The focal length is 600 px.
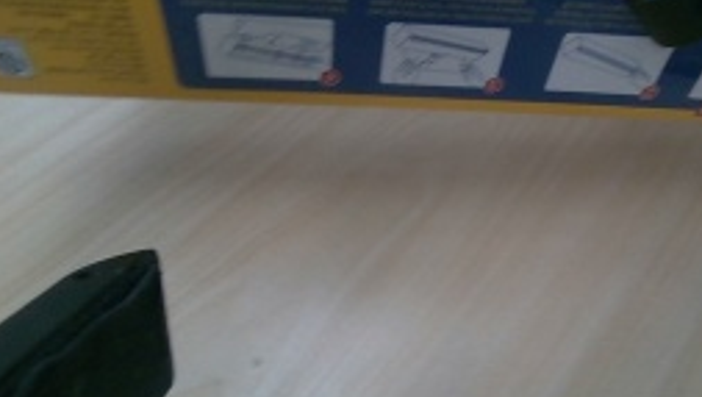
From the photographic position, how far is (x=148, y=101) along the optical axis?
0.29 meters

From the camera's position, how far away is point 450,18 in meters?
0.18

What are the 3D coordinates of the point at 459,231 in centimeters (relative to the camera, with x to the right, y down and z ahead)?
(4.7, 1.4, 25.5)

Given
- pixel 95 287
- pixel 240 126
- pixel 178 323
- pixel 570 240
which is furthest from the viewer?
pixel 240 126

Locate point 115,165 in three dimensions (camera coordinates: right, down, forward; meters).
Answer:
(-0.100, -0.014, 0.267)

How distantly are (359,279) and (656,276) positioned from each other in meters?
0.13

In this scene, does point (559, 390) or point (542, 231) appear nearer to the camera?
point (559, 390)

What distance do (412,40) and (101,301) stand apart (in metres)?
0.14

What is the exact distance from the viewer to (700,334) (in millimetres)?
233

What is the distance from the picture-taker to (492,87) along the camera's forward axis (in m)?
0.20

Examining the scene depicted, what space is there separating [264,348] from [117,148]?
11.3 cm

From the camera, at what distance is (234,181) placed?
0.26 metres

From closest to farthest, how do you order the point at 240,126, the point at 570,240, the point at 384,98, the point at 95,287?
the point at 95,287 < the point at 384,98 < the point at 570,240 < the point at 240,126

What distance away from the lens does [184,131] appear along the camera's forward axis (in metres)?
0.28

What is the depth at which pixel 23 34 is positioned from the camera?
0.631 feet

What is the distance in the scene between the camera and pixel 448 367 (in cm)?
22.3

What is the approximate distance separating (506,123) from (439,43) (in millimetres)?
111

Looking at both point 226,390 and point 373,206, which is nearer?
point 226,390

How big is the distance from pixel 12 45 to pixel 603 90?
0.19 m

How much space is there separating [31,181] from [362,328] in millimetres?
150

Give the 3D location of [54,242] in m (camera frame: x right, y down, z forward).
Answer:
(-0.116, 0.018, 0.246)

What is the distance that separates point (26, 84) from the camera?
0.21m

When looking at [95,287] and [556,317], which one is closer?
[95,287]
